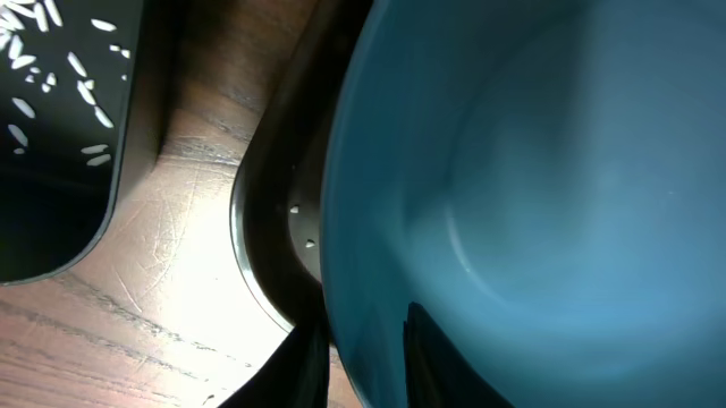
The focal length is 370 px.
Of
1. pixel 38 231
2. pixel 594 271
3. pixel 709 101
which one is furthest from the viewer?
pixel 594 271

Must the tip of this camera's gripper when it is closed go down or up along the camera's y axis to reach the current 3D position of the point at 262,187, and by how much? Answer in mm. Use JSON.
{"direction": "up", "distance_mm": 39}

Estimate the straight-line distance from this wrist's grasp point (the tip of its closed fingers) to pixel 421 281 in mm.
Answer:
32

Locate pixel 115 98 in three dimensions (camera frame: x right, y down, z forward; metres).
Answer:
(-0.071, -0.030, 0.106)

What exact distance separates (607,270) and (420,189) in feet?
0.273

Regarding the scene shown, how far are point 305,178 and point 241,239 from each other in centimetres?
2.7

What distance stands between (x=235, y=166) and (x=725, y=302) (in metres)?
0.183

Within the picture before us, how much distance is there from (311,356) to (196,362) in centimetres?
8.7

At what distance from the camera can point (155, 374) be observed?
13.6 centimetres

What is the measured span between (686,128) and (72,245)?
0.586ft

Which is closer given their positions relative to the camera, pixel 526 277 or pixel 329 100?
pixel 329 100

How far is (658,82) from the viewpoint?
112mm

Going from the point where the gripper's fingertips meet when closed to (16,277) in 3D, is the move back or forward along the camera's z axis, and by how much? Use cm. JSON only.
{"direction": "back", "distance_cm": 2.0}

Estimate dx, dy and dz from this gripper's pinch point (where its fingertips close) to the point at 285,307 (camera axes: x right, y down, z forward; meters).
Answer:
(-0.024, 0.000, 0.025)

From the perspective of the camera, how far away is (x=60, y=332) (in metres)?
0.126

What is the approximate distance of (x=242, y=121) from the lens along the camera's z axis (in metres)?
0.113

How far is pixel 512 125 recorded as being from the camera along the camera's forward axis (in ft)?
0.377

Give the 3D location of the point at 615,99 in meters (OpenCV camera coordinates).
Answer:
(0.080, -0.032, 0.114)

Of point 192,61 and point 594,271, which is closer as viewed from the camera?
point 192,61

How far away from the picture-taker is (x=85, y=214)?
4.06 inches

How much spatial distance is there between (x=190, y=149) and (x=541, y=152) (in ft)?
0.367

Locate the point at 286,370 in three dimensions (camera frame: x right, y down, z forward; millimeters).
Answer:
(-13, 29, 63)

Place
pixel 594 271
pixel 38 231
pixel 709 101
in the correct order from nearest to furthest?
pixel 38 231 → pixel 709 101 → pixel 594 271

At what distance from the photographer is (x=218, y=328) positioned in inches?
5.24

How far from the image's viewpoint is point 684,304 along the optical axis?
139mm

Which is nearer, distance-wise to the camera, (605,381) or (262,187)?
(262,187)

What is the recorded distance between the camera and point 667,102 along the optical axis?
115mm
